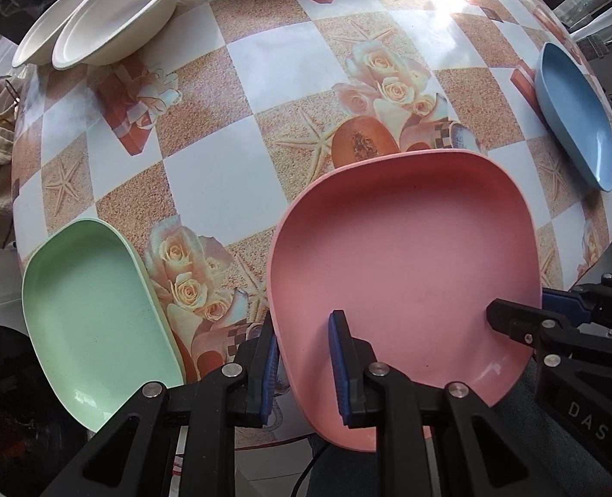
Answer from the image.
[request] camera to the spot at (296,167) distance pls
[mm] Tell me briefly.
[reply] 129 mm, roughly.
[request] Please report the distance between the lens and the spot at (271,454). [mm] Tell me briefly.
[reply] The spot at (271,454) sits about 689 mm away.
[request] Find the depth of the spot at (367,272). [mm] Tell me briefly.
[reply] It's roughly 125 mm from the lens.
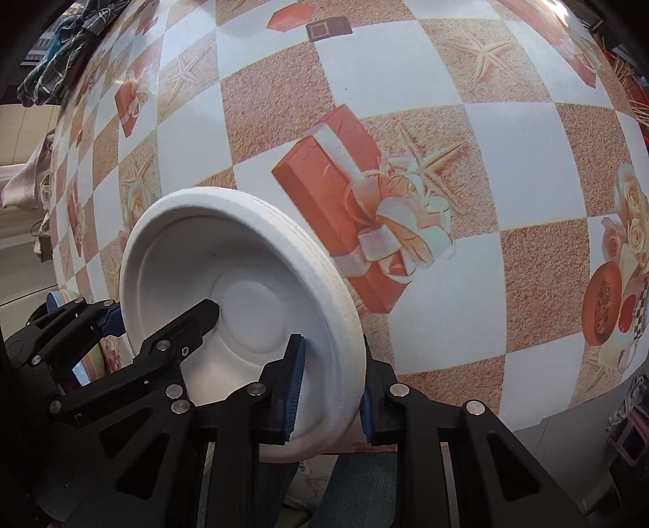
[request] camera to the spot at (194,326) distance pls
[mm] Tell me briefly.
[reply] 112 mm, roughly.
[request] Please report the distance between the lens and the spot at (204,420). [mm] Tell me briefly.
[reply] The spot at (204,420) sits about 63 mm away.
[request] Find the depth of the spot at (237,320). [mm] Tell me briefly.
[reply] It's roughly 135 mm from the lens.
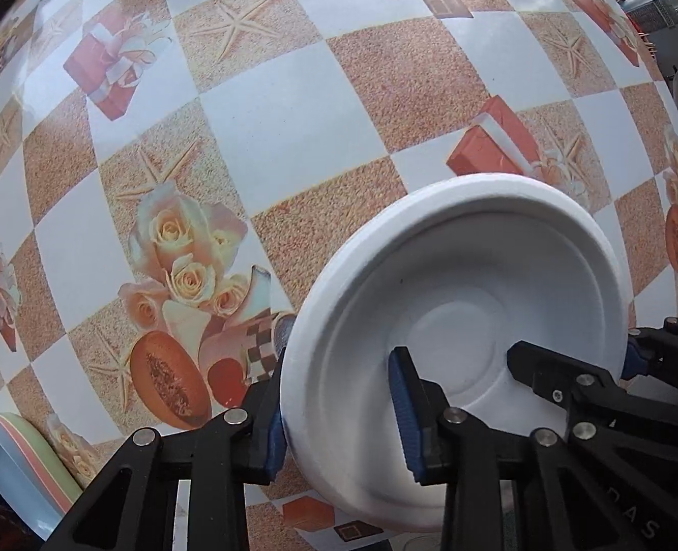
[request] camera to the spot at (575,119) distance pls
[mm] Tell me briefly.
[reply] 123 mm, roughly.
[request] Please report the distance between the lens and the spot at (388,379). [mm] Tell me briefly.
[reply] The spot at (388,379) sits about 121 mm away.
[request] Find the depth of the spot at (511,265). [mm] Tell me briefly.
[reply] It's roughly 108 mm from the lens.
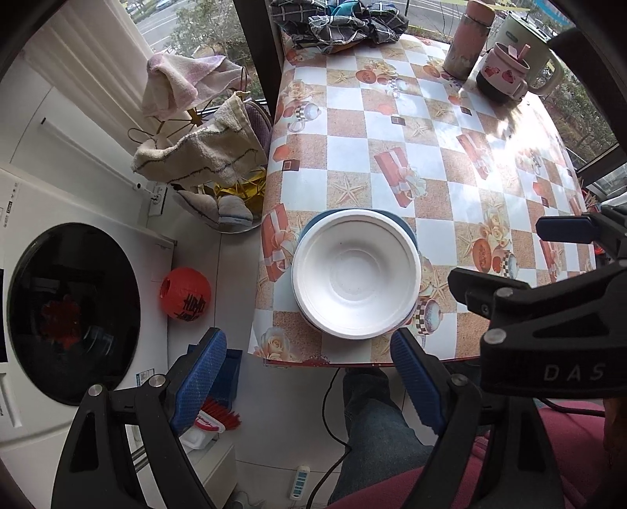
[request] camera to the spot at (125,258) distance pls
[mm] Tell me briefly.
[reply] 575 mm, roughly.
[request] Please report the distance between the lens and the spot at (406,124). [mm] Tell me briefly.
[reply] The spot at (406,124) sits about 330 mm away.
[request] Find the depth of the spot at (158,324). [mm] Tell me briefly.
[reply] It's roughly 751 mm from the lens.
